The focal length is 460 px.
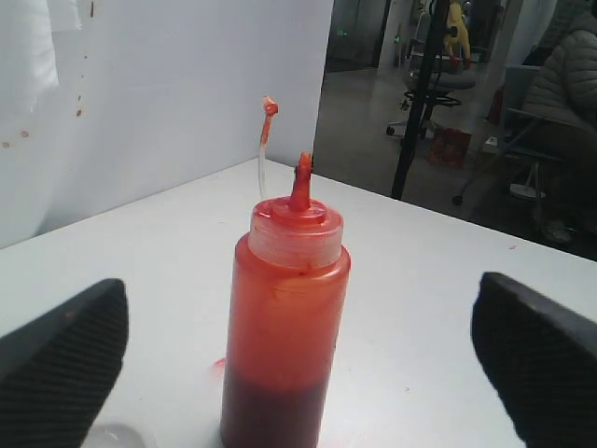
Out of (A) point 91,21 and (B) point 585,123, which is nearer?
(A) point 91,21

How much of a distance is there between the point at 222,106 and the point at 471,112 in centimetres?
292.5

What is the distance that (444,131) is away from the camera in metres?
3.039

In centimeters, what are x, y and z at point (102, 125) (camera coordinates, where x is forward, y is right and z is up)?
(53.6, -22.5, 9.0)

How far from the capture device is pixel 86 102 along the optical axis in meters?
0.509

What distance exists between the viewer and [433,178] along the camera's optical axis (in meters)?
2.946

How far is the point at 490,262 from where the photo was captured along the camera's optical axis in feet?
1.929

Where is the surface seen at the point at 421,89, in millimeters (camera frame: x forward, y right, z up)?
(1317, 355, 326)

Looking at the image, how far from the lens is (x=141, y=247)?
52.0cm

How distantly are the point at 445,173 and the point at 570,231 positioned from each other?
0.907 metres

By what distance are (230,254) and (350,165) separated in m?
2.406

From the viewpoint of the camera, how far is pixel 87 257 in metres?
0.491

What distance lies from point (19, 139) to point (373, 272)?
1.301 feet

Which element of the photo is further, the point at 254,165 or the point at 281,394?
the point at 254,165

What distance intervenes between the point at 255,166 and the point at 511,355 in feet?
2.365

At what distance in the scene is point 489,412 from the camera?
1.194ft

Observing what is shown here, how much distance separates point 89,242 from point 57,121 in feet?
0.440

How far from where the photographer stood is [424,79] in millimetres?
1302

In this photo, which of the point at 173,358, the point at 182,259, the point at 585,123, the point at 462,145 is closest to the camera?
the point at 173,358

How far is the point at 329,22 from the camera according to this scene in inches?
30.87

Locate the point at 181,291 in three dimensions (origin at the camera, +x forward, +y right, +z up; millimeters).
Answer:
(455, -114, -87)

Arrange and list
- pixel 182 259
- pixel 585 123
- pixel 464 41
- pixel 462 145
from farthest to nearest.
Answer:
pixel 462 145 → pixel 585 123 → pixel 464 41 → pixel 182 259
